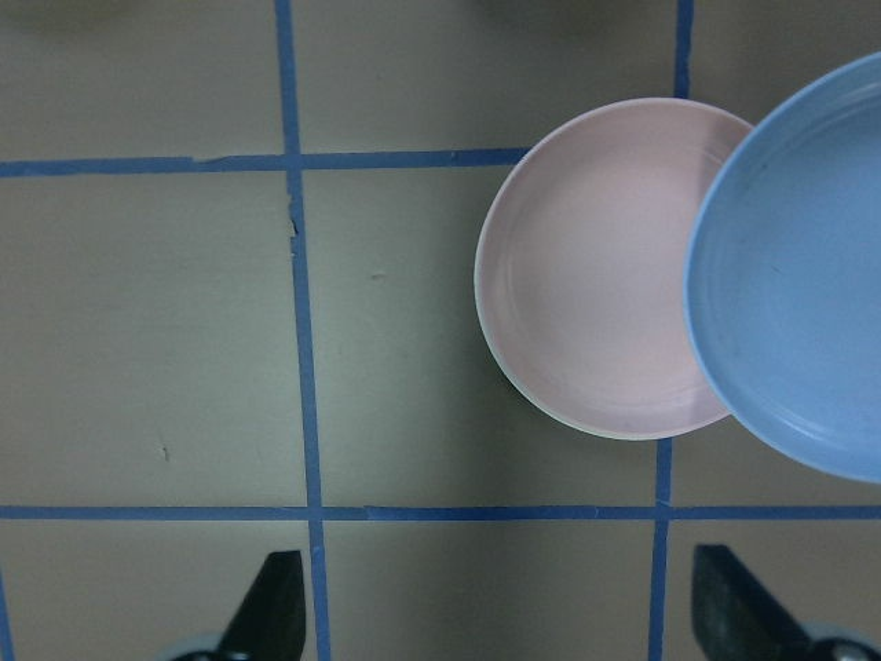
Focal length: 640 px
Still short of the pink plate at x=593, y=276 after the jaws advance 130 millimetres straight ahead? yes
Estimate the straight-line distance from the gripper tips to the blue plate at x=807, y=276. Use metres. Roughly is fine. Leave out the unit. 0.29
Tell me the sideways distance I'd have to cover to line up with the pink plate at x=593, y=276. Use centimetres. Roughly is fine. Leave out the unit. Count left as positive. -8
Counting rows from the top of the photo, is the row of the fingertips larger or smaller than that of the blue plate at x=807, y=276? larger
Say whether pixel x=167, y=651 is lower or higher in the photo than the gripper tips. lower
